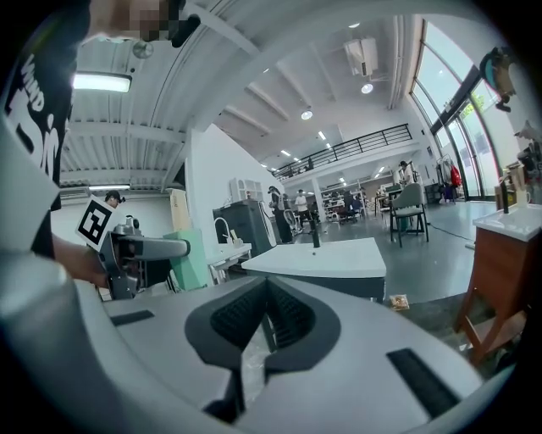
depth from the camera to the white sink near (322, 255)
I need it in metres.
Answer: 0.62m.
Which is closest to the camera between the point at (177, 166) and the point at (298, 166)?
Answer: The point at (177, 166).
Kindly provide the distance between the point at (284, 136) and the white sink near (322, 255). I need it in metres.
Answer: 7.31m.
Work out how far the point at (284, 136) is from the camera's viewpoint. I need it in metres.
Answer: 6.33m.
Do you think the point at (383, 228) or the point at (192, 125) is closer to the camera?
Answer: The point at (192, 125).
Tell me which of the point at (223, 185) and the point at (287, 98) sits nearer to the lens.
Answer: The point at (223, 185).
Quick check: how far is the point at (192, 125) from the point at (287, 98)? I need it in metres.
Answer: 5.15m.
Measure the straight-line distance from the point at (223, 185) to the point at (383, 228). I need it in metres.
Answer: 3.93m.
